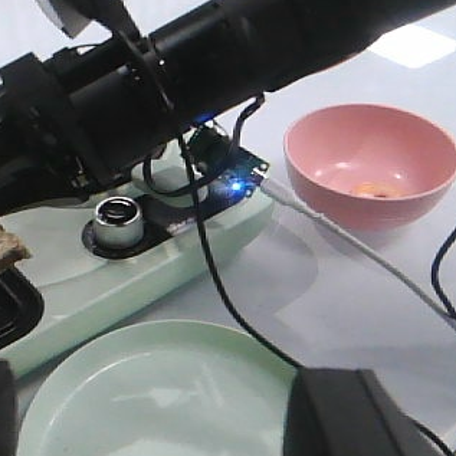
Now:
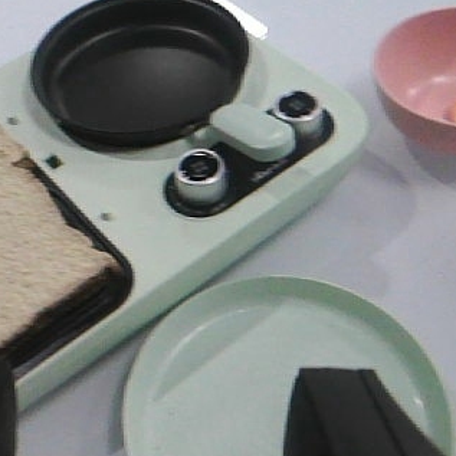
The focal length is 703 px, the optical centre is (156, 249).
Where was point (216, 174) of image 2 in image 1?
[133, 220]
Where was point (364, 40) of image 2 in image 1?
[280, 132]
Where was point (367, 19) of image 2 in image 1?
[283, 115]
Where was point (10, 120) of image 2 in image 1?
out of view
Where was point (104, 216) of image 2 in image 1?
hidden
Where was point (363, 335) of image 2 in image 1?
[263, 381]
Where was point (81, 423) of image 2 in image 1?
out of view
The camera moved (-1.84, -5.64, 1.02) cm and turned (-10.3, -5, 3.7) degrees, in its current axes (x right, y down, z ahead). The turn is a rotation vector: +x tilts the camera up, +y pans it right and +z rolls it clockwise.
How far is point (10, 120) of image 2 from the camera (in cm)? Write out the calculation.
In image 1: out of view, so can't triangulate
Depth by eye ≈ 53.5 cm
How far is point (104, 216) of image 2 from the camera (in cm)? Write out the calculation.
In image 1: hidden, so can't triangulate
Depth by eye ≈ 46.3 cm
